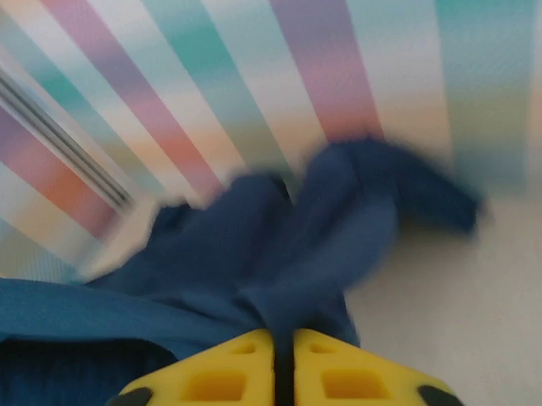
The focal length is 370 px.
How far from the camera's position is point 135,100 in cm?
65.9

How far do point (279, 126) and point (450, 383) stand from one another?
16.28 inches

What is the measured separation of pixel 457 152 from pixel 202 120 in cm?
40.4

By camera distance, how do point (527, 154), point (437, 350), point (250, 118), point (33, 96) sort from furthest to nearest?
point (33, 96) > point (250, 118) > point (527, 154) > point (437, 350)

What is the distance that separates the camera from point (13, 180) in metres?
0.76

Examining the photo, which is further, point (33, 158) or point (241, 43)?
point (33, 158)

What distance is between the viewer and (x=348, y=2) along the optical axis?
15.97 inches

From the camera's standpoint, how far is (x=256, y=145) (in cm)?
64.2

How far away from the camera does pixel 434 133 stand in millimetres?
498

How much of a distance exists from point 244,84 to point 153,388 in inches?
20.64

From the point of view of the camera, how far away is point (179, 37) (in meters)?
0.52

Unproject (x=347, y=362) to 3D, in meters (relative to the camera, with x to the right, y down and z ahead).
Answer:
(0.015, 0.031, 0.071)

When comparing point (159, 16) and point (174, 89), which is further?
point (174, 89)

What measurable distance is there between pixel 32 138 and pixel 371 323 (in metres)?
0.77

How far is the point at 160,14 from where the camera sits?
19.73 inches

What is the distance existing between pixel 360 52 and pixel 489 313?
344 millimetres

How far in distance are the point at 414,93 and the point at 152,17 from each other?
1.190ft

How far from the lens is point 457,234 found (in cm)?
50.1

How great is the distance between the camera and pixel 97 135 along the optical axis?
788 millimetres

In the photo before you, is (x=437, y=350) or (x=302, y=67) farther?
(x=302, y=67)

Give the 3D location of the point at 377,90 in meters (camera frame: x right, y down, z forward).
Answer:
(0.137, -0.146, 0.477)

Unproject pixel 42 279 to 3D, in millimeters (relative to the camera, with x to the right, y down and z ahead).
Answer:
(-494, 167, 804)

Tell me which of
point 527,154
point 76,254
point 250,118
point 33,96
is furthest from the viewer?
point 76,254
